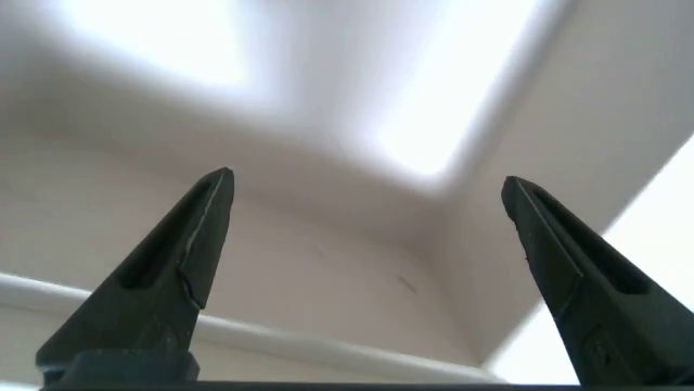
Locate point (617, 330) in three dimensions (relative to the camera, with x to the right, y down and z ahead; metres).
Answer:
(0.058, 0.030, 0.076)

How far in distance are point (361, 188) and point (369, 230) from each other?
0.040 m

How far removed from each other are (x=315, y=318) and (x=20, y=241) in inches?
5.93

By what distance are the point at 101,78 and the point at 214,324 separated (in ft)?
0.652

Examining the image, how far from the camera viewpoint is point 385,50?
0.897 ft

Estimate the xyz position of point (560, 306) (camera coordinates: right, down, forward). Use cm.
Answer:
(5.8, 3.1, 9.6)

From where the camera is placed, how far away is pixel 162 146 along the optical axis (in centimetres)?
27.8

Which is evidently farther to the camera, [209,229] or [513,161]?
[513,161]

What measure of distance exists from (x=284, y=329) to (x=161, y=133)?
0.604ft

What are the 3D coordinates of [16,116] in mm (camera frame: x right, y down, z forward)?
(-222, -51, 238)

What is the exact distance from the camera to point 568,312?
0.304ft

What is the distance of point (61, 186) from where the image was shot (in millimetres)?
214

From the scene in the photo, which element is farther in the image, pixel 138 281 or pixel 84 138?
pixel 84 138

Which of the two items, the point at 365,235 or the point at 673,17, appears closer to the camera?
the point at 673,17

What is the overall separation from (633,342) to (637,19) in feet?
0.635

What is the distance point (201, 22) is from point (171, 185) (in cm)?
12.0

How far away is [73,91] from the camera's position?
0.251 metres

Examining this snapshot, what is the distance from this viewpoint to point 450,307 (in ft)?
0.854

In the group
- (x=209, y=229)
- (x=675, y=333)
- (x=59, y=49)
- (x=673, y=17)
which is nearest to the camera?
(x=675, y=333)

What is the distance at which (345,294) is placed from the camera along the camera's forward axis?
0.235 metres

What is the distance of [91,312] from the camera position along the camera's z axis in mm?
72

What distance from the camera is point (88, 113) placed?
10.16 inches

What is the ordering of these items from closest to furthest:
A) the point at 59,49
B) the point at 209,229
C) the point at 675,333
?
the point at 675,333 < the point at 209,229 < the point at 59,49
